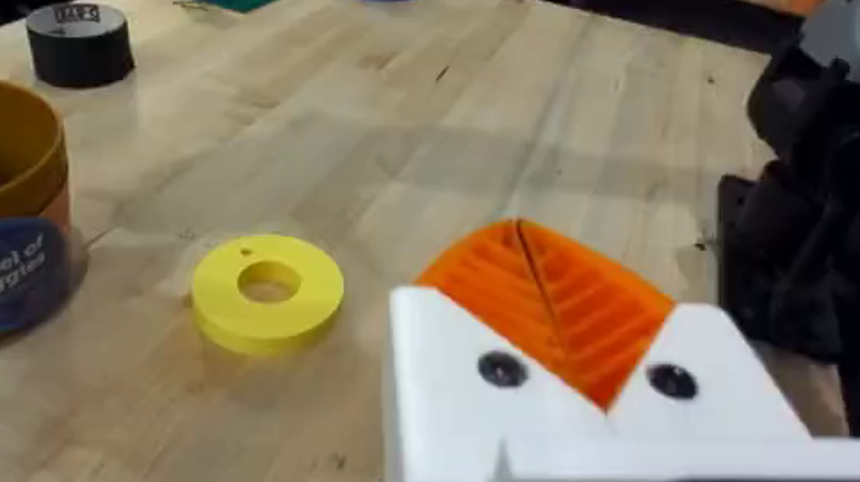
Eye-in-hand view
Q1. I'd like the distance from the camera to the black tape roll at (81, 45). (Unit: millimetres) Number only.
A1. 569

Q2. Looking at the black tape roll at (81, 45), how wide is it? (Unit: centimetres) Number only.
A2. 8.5

